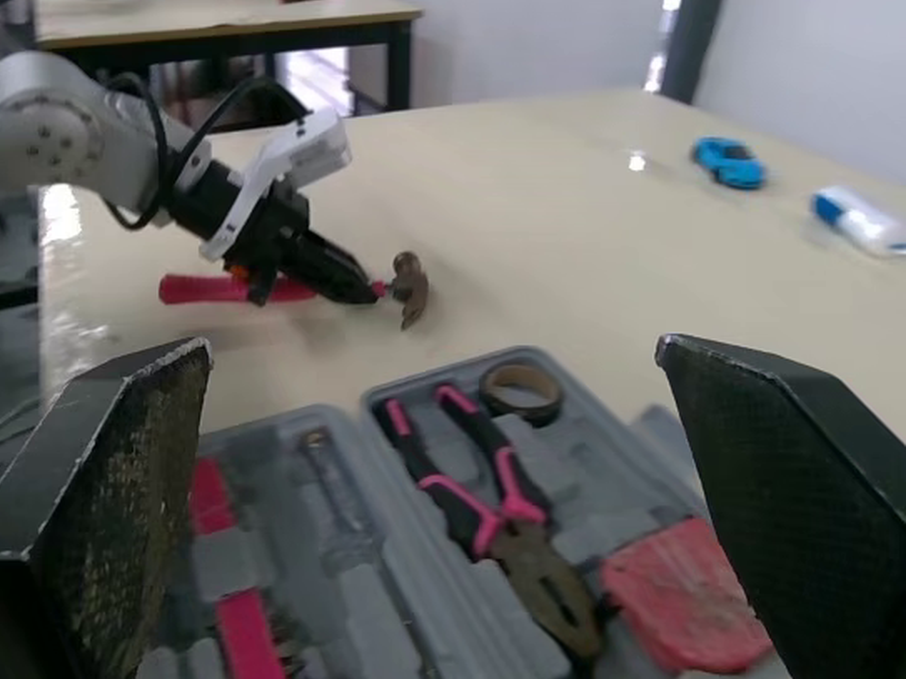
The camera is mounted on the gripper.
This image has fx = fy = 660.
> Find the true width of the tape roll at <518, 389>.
Approximately 44 millimetres.
